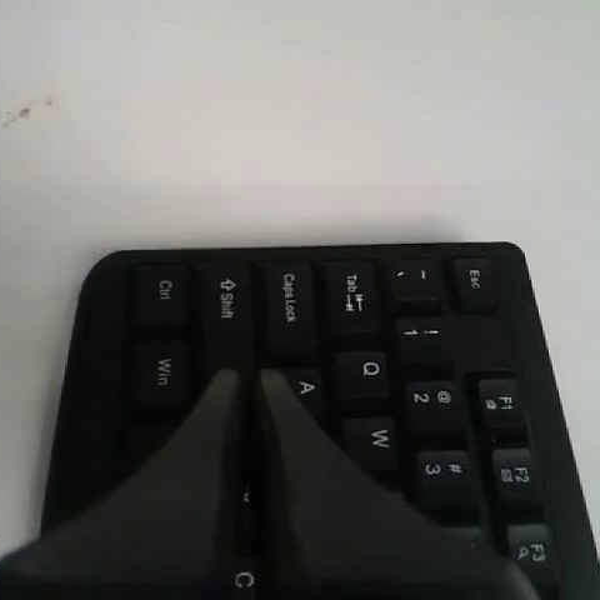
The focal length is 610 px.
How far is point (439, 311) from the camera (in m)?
0.184
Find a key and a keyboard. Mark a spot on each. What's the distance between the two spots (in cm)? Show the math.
Key: at (161, 294), depth ~ 18.2 cm
Keyboard: at (409, 346), depth ~ 17.8 cm
Offset across the image ~ 7.4 cm
Depth offset = 18.2 - 17.8 = 0.4 cm
Straight-line distance = sqrt(offset across the image**2 + depth offset**2) = sqrt(7.4**2 + 0.4**2) = 7.4 cm
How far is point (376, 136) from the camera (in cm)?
23.3
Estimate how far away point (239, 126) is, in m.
0.231
